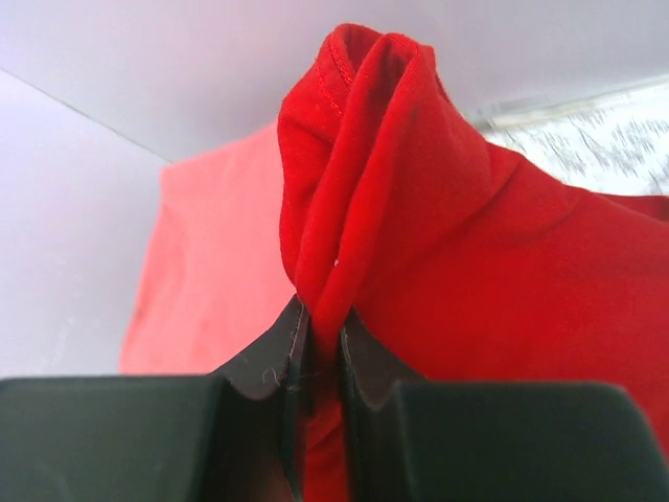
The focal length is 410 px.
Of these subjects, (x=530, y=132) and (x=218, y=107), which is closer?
(x=530, y=132)

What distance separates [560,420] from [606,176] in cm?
28.7

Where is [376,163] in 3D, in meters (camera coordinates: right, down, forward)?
(0.014, -0.026, 0.115)

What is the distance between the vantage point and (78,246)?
0.438 m

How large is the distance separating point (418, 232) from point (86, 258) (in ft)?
1.386

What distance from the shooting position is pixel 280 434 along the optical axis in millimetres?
65

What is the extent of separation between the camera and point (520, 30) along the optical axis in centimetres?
25.4

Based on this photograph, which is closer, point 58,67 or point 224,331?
point 224,331

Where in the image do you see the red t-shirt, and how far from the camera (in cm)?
[440, 230], 14.2 cm

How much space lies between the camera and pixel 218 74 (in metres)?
0.352

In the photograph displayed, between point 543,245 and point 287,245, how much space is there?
0.327 feet

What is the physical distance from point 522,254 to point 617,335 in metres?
0.050

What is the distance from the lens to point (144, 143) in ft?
1.611

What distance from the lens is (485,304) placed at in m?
0.153

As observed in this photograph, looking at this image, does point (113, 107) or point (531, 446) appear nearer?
point (531, 446)

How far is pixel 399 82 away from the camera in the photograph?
0.412 ft

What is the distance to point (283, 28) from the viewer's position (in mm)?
292

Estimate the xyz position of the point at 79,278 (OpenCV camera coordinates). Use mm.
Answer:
(-265, 26, 436)

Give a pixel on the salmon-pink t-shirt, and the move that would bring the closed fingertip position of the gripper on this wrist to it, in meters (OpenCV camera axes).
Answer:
(218, 272), offset (-0.082, -0.004, 0.169)
